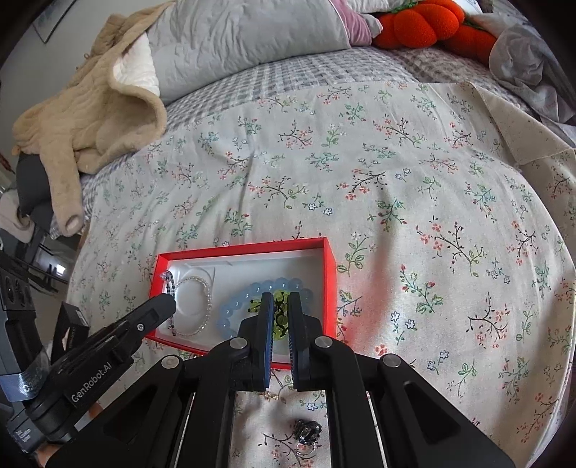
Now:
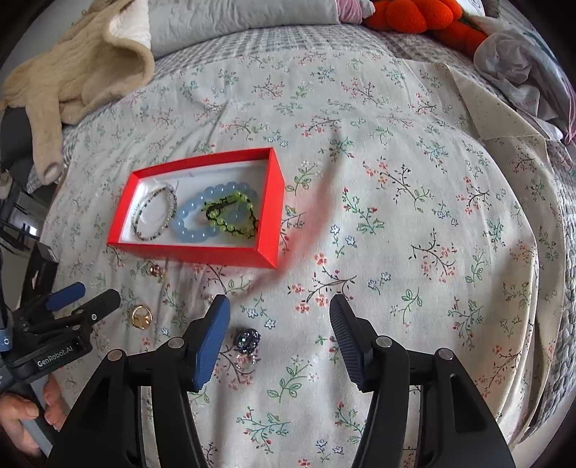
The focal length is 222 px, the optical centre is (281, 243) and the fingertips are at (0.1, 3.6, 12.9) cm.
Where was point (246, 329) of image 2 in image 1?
[306, 421]
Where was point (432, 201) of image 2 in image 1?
[486, 261]
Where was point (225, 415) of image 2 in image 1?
out of view
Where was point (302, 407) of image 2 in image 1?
out of view
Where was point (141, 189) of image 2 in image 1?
[172, 272]
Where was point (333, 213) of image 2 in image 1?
[392, 297]
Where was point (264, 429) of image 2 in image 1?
out of view
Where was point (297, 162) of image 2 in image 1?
[346, 235]
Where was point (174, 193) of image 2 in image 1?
[212, 284]
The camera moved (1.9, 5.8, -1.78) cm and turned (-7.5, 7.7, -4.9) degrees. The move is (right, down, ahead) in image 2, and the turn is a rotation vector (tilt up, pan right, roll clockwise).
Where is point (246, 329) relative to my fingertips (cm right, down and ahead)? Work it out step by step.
In image 1: (306, 421)
Lens distortion: too large to triangulate
Depth by eye ≈ 18.5 cm
Right of the camera ≈ -3.1 cm
Down from the camera ≈ 7.6 cm
From the fingertips = (right, down, depth) − fingertips = (-3.1, 7.6, 18.5) − (0.1, 3.6, 12.9) = (-3.2, 4.0, 5.6) cm
Would the fingertips close on that exact spot? no
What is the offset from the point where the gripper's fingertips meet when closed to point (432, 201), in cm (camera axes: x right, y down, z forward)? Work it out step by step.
In image 1: (486, 261)
Lens distortion: too large to triangulate
Depth by eye ≈ 19.7 cm
Right of the camera ≈ 16.4 cm
Down from the camera ≈ -4.5 cm
From the fingertips = (right, down, depth) − fingertips = (16.4, -4.5, 19.7) − (0.1, 3.6, 12.9) = (16.3, -8.1, 6.8) cm
Would the fingertips close on that exact spot? no
